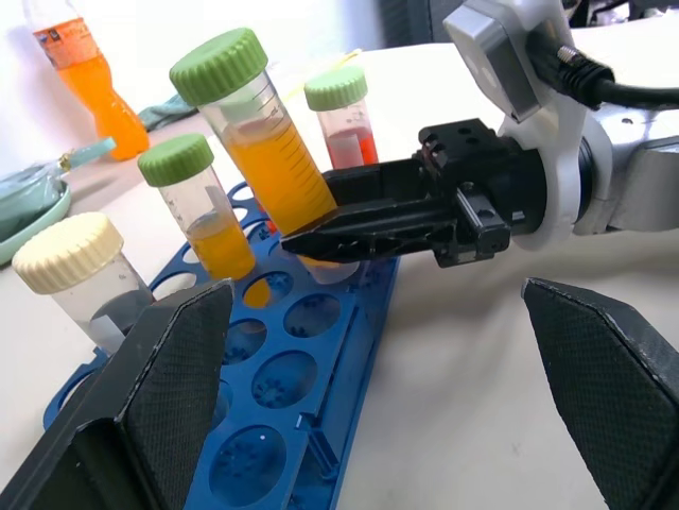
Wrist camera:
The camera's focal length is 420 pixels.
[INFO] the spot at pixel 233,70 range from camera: 14.3 cm
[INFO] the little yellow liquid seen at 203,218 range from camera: 21.1 cm
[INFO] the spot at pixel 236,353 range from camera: 19.1 cm
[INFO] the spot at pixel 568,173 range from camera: 16.3 cm
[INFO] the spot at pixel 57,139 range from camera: 61.8 cm
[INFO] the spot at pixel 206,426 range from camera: 8.2 cm
